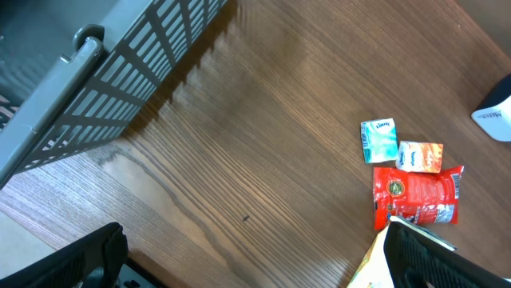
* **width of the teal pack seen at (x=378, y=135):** 5.6 cm
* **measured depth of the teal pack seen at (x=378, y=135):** 43.8 cm
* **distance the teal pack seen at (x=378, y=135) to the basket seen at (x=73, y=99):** 42.4 cm
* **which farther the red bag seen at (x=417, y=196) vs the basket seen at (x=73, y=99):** the red bag
